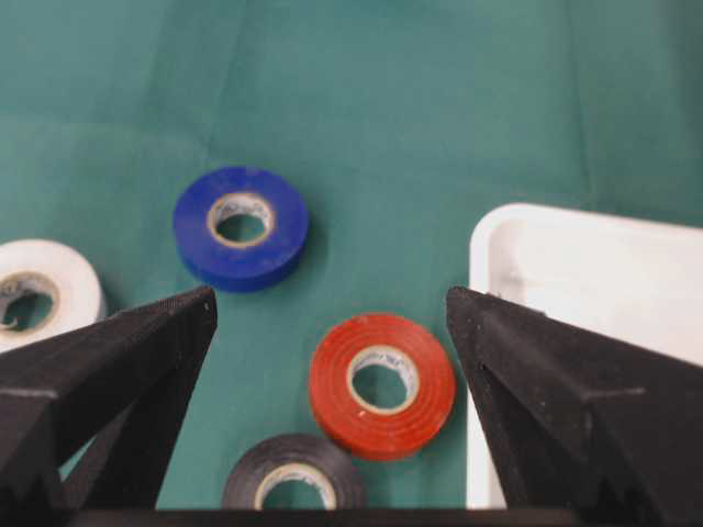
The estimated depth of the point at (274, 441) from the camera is 0.33 m.
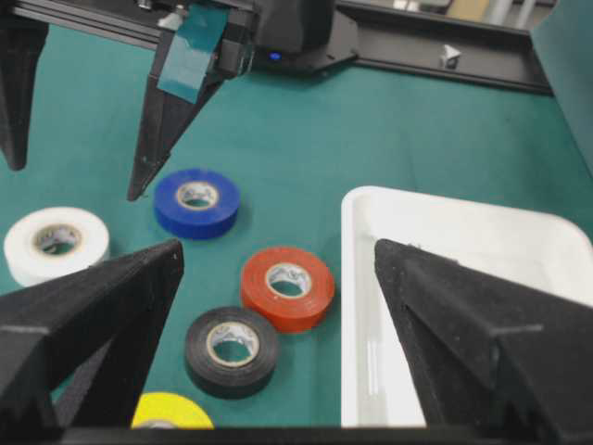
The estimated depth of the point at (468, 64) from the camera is 0.79 m.
